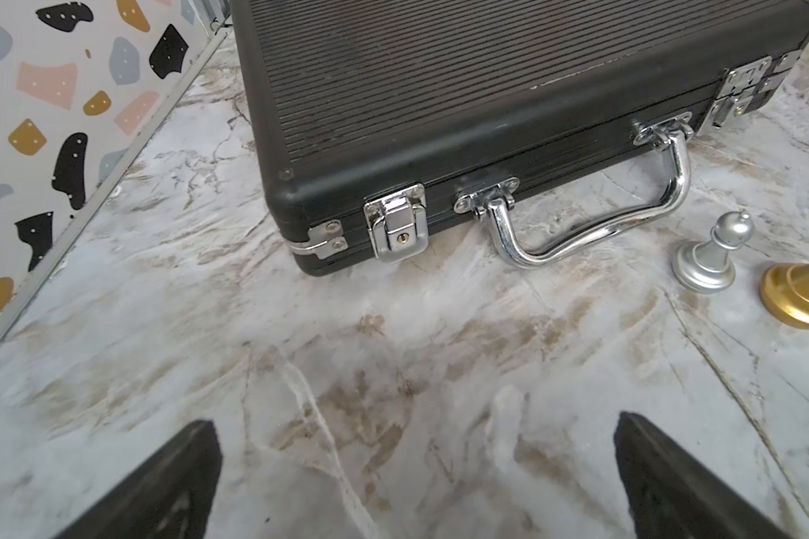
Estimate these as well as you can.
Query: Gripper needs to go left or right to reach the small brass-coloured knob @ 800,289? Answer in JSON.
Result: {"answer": "right"}
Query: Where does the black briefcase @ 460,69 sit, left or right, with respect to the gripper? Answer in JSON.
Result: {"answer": "right"}
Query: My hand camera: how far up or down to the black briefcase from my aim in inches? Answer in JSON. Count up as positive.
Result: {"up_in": 2.2}
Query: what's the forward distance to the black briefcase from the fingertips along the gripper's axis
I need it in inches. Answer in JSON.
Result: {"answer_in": 5.7}
